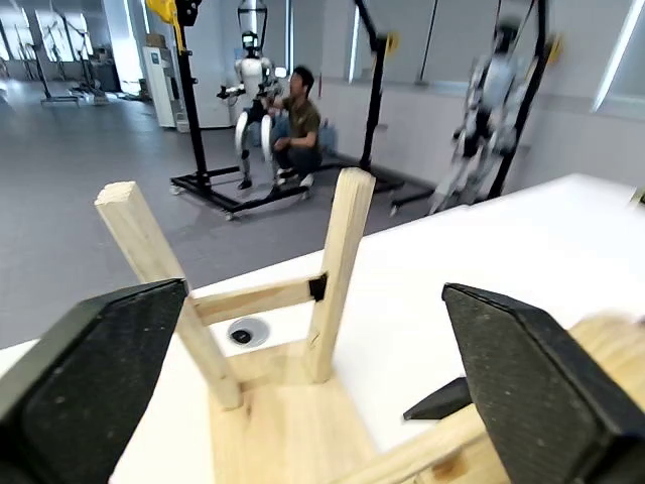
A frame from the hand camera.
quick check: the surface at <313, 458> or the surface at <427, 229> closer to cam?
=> The surface at <313, 458>.
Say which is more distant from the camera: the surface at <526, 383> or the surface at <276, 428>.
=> The surface at <276, 428>.
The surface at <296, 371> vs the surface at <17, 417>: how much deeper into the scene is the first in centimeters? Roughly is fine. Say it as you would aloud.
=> Thirty-one centimetres.
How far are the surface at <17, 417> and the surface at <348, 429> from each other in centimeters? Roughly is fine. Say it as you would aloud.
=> Thirty centimetres.
